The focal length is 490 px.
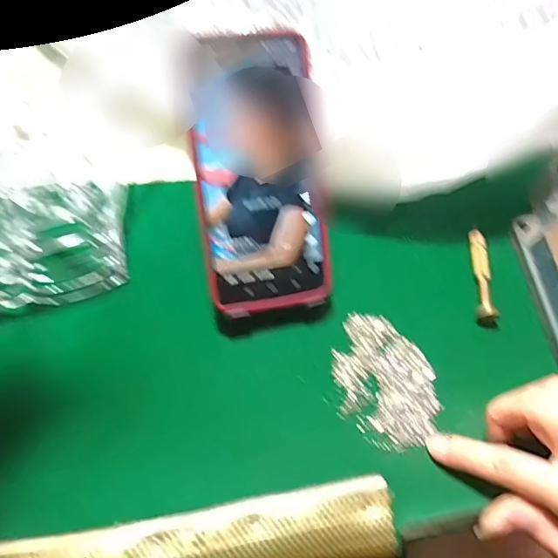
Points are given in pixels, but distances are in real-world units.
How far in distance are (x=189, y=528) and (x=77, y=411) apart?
0.329 ft

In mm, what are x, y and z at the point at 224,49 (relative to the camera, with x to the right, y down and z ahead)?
(-33, -138, 293)

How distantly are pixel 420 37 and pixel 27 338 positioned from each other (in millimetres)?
457

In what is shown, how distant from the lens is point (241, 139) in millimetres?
303

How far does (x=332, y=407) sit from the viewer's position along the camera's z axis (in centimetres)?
30.6

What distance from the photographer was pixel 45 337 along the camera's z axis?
12.65 inches

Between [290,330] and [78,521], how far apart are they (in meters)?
0.17

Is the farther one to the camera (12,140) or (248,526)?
(12,140)

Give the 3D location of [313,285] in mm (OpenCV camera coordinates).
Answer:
(23, 4, 324)

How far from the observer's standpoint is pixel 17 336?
0.32 m

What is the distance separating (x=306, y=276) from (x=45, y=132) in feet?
0.80

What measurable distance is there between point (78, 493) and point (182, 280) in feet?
0.48

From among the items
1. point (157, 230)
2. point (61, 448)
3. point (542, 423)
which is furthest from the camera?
point (157, 230)

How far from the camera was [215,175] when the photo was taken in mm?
303

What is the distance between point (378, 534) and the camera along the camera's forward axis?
0.27m

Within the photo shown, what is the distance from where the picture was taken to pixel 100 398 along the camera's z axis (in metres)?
0.31

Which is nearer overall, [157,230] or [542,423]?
[542,423]

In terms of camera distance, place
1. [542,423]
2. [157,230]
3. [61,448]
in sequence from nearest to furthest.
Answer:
[542,423] → [61,448] → [157,230]

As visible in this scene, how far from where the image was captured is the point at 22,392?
30.3 cm

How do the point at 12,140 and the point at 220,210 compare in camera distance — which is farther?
the point at 12,140

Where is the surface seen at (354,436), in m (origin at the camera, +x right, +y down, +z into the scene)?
(0.046, 0.096, 0.298)

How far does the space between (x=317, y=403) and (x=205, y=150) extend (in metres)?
0.17

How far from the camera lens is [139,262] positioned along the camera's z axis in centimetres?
35.6
